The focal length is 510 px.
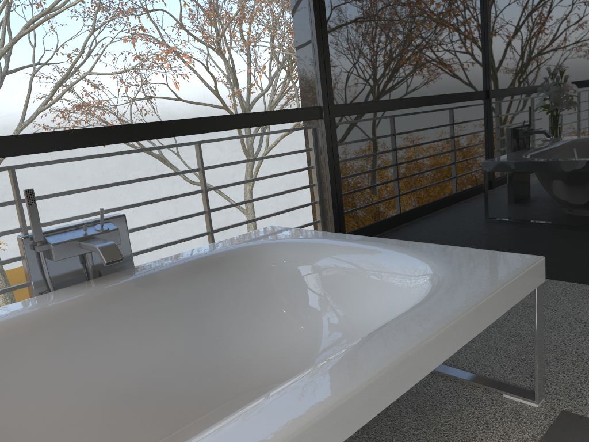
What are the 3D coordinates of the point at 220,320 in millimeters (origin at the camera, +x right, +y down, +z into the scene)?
(-299, 422, 2063)

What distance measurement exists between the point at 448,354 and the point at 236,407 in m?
0.92

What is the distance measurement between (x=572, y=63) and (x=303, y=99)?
5463 mm

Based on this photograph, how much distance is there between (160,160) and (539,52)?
15.6 metres

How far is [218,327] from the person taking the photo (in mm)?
2049

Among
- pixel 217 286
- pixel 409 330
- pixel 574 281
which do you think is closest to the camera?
pixel 409 330

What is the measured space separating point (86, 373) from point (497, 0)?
2632mm

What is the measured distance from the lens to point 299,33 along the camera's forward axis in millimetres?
7909

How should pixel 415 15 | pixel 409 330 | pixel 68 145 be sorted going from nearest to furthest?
pixel 409 330, pixel 68 145, pixel 415 15

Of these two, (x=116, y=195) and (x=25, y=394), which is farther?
(x=116, y=195)

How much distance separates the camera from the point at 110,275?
1.97 meters

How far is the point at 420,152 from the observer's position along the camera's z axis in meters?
3.22

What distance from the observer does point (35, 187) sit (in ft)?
12.3

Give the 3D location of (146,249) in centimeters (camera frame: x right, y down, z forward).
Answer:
(-166, 38, 572)

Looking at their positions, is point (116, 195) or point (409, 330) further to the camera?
point (116, 195)

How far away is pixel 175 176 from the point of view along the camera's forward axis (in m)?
4.40

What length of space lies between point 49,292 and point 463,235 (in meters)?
2.33

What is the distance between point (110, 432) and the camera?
1.65 metres

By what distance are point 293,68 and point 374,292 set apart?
16.8 meters

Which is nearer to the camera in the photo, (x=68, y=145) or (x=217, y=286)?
(x=217, y=286)

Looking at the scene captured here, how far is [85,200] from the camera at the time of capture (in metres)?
3.91

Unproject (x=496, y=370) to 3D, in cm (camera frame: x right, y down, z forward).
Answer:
(77, 59, 195)

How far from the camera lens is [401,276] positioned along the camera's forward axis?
1787 mm
